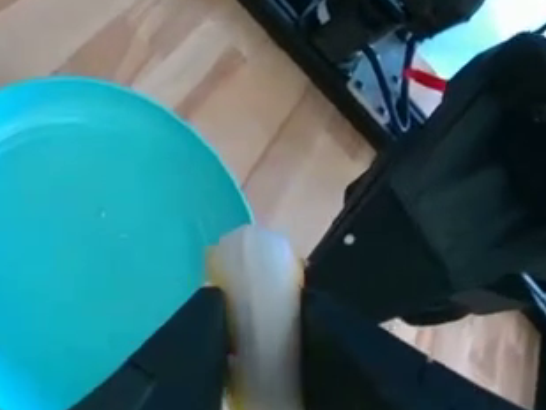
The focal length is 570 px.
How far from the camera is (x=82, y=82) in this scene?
320 millimetres

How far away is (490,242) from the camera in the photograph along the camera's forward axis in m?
0.133

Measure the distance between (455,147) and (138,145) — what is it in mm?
246

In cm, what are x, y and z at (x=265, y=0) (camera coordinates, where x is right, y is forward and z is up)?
(-0.7, 47.3, 16.5)

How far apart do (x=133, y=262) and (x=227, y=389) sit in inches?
9.22

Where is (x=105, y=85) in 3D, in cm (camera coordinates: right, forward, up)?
(-9.8, 32.9, 6.9)

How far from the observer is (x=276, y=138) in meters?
0.448

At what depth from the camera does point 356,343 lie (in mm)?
82

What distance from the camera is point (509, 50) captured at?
12.8 centimetres

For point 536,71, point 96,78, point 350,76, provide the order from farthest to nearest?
point 350,76
point 96,78
point 536,71

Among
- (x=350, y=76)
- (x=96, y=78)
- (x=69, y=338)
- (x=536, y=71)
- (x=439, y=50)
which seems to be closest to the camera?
(x=536, y=71)

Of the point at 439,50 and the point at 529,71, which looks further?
the point at 439,50

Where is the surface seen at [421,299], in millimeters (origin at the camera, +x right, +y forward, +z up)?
(33, 131, -21)

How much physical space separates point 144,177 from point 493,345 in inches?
14.61

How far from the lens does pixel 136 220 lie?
0.334 meters

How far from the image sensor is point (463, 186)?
134mm

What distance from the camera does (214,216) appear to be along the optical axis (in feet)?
1.193

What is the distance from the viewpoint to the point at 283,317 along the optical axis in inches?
3.97

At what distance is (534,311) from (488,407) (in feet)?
1.940

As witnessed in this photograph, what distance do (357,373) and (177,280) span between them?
271 millimetres

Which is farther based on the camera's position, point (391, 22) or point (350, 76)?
point (350, 76)

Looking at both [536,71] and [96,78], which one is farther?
[96,78]

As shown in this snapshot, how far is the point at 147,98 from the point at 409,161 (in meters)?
0.242
